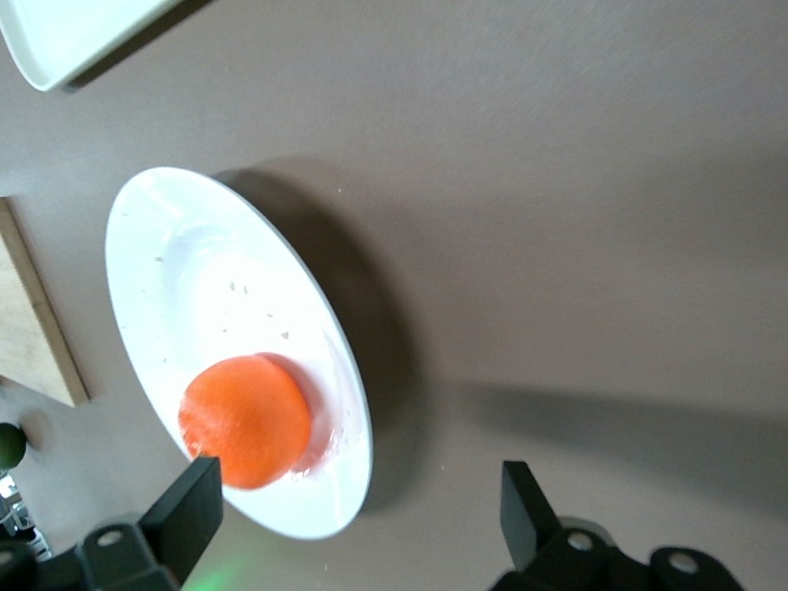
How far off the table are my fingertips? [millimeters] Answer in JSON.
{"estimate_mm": 64}
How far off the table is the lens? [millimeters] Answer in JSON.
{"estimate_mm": 159}
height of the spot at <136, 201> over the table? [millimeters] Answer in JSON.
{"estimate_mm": 30}
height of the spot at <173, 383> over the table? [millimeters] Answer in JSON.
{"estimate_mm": 21}
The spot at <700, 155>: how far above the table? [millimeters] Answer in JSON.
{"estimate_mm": 0}
